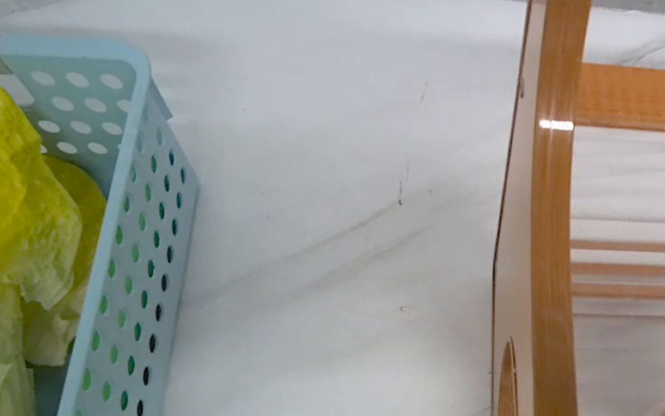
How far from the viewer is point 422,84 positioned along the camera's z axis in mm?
402

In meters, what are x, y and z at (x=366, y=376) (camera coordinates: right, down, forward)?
(0.018, 0.084, 0.308)

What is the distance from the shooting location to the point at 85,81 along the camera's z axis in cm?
32.8

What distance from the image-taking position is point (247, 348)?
0.33 m

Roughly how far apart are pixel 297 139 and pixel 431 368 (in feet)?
0.53

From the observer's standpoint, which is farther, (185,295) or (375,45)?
(375,45)

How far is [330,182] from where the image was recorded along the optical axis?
371 millimetres

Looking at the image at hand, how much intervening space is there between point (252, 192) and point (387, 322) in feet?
0.37

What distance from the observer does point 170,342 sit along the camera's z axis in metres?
0.33

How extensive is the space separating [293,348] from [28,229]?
0.404 ft

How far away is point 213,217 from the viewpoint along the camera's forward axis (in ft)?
1.21

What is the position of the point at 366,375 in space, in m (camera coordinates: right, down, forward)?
(0.018, 0.083, 0.308)

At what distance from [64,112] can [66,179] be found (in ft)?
0.12

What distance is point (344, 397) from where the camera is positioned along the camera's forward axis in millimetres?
304

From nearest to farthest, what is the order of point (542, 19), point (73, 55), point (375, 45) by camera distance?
point (542, 19)
point (73, 55)
point (375, 45)

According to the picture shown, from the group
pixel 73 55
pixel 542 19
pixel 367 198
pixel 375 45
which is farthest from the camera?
pixel 375 45

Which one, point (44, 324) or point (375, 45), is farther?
point (375, 45)

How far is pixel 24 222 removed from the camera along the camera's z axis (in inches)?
12.08

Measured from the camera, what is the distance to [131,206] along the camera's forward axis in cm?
29.2

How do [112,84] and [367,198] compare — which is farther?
[367,198]

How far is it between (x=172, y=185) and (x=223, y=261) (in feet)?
0.15

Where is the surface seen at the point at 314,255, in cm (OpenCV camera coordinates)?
(-0.7, 2.7, 34.7)

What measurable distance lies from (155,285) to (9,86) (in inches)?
4.69
